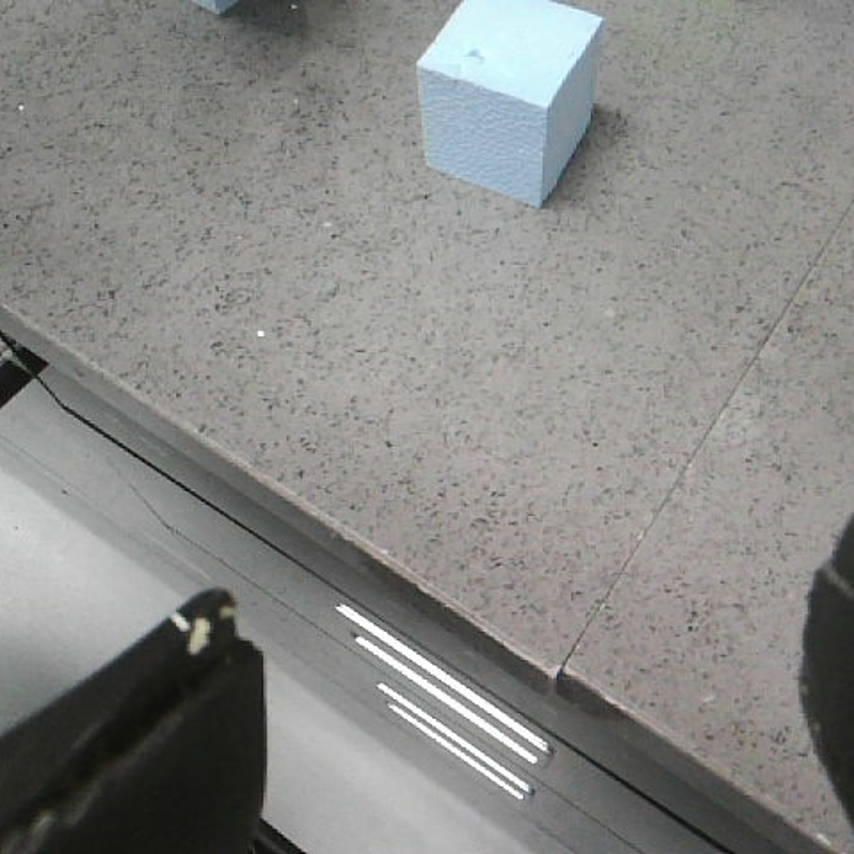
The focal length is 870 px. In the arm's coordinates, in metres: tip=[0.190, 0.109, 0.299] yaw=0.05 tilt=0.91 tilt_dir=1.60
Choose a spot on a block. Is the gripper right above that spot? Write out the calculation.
Block: pixel (507, 75)
Where the gripper would land: (519, 823)
Gap right in the picture: about -0.001 m
Gap up in the picture: about 0.269 m
Picture right, in the arm's axes = (cos(yaw), sin(yaw)) = (cos(0.05), sin(0.05)) = (0.999, 0.050)
Picture up, in the arm's axes = (-sin(yaw), cos(yaw)) = (-0.050, 0.999)
Move = gap right * picture right + gap up * picture up = -0.001 * (0.999, 0.050) + 0.269 * (-0.050, 0.999) = (-0.014, 0.269) m
Target = tip + move = (0.190, 0.109) + (-0.014, 0.269) = (0.176, 0.378) m
Distance to move = sqrt((-0.014)^2 + 0.269^2) = 0.269 m
Lined up (within 0.02 m)? 0.269 >= 0.02, so no
